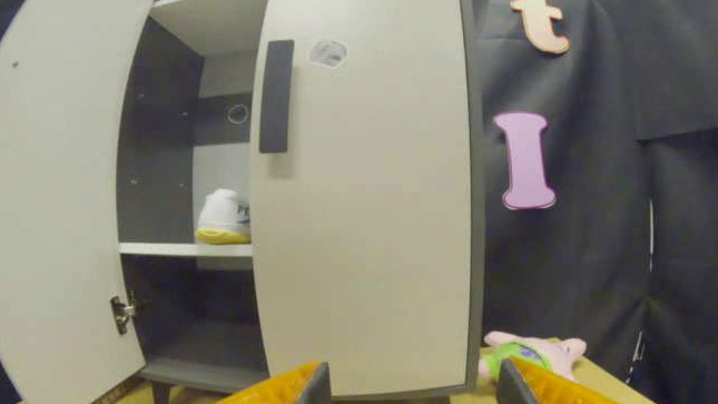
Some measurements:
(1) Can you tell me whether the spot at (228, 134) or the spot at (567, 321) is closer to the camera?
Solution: The spot at (228, 134)
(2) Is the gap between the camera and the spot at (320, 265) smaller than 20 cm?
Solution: No
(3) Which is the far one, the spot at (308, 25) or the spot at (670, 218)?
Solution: The spot at (670, 218)
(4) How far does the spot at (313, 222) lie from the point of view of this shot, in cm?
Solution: Approx. 37.6 cm
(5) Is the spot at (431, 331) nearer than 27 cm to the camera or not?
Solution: No
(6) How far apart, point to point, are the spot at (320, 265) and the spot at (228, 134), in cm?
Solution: Approx. 45.9 cm
